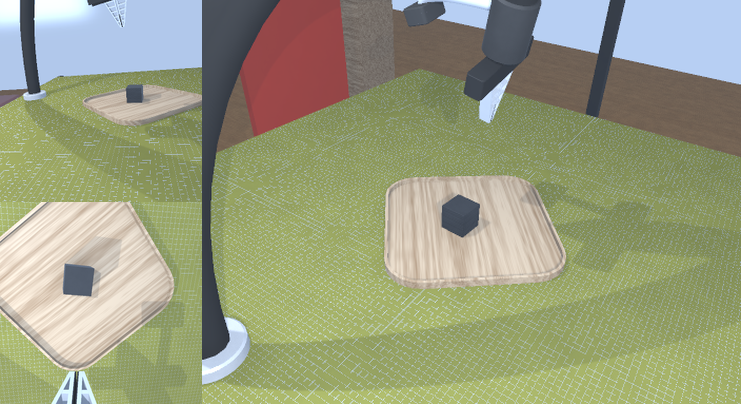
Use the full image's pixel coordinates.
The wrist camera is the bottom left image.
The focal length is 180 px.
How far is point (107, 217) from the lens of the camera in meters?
0.333

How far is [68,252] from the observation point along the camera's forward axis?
334 millimetres

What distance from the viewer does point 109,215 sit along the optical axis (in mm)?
333

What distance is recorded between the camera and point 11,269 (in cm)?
32.0

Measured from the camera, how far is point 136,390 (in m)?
0.462

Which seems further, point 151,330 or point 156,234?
point 151,330

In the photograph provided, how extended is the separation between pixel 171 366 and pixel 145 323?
15.2cm

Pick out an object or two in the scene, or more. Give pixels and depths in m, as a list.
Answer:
- tray (38, 273): 0.332 m
- cube (77, 279): 0.304 m

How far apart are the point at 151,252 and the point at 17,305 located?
27.9cm

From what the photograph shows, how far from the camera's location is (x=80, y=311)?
0.371m

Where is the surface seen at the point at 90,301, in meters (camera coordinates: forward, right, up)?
(0.370, -0.021, 0.003)

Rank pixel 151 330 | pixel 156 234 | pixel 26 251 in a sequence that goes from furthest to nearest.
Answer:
1. pixel 151 330
2. pixel 156 234
3. pixel 26 251

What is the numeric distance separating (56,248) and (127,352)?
27.2 centimetres

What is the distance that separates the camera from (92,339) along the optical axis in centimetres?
39.4

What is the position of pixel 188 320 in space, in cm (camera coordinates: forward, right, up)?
(43.9, 20.2, -4.0)

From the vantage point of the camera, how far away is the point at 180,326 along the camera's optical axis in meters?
0.438

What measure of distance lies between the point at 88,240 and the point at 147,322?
0.682 feet

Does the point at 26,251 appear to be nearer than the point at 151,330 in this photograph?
Yes
